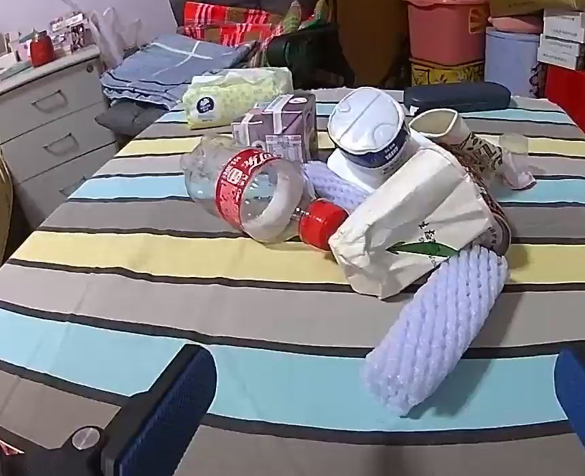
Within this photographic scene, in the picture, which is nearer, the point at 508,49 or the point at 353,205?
the point at 353,205

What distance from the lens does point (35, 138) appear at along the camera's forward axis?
3.493 ft

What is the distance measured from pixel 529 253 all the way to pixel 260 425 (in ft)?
0.68

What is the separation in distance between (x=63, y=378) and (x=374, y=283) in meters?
0.20

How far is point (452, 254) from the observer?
224 millimetres

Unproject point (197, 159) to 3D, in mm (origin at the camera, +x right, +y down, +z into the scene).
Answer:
(-75, -59, 315)

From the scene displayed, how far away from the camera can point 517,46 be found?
2.983 ft

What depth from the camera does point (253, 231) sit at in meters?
0.29

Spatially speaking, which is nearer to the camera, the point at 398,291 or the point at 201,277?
the point at 398,291

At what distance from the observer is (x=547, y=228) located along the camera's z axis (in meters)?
0.27

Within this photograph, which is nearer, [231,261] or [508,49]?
[231,261]

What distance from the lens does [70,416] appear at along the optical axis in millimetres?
193

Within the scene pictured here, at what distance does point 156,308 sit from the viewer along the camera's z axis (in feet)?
0.85

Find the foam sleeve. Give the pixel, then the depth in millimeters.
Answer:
(439, 329), 178 millimeters

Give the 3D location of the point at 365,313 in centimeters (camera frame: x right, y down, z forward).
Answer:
(4.1, 4.3, 23.5)

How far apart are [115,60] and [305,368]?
1.43 m

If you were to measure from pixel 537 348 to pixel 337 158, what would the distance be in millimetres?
193

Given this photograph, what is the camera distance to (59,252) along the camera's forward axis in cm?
32.8
